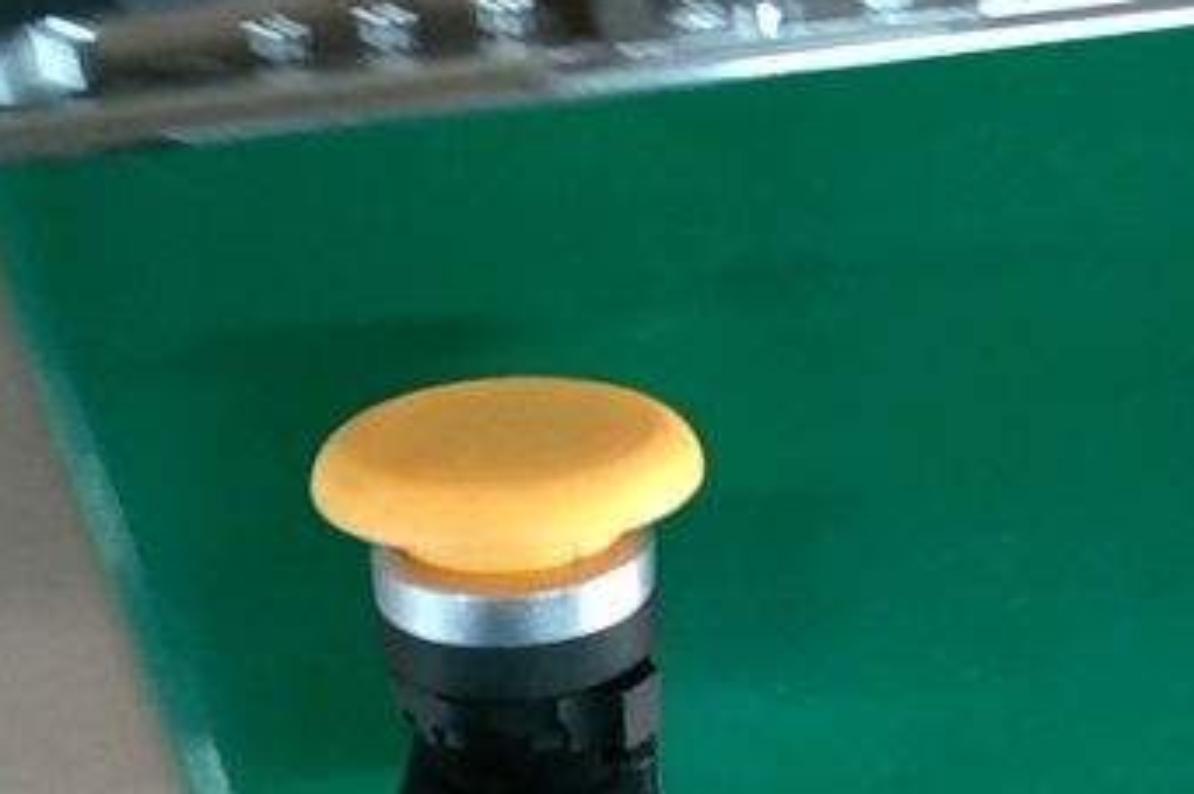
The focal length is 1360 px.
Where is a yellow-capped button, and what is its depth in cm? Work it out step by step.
Position in the image: (526, 470)
Endpoints: (313, 475), (702, 475)
Apparent span = 702 - 313 = 389 px
Actual span ~ 3.8 cm
Distance from the camera = focal length * actual span / apparent span = 1360 * 3.8 / 389 = 13.3 cm
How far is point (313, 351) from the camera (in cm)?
18.5
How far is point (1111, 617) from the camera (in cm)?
21.7
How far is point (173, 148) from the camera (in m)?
0.17
